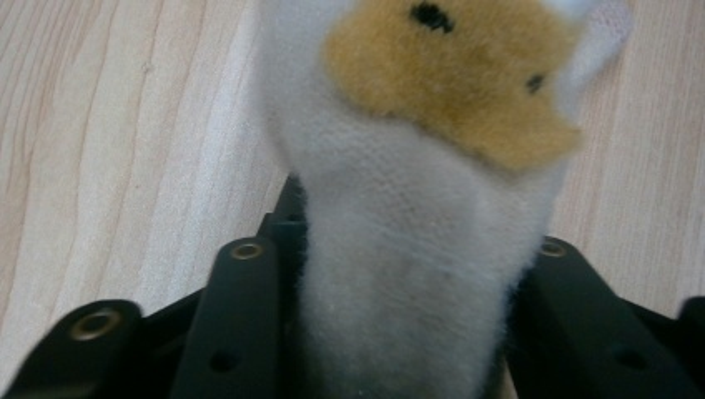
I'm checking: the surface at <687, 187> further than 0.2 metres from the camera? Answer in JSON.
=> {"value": false}
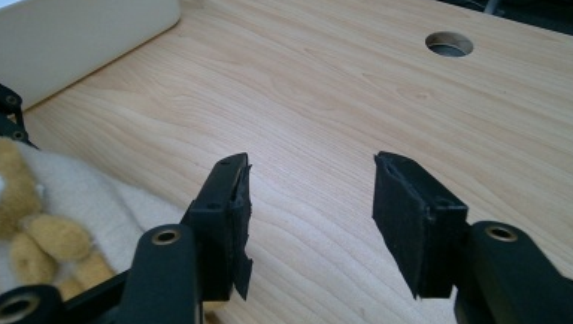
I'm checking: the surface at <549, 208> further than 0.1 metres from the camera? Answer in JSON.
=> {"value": true}
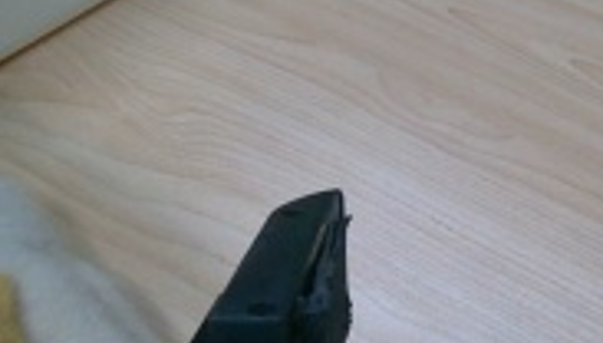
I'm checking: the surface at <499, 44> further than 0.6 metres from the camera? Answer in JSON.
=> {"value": false}
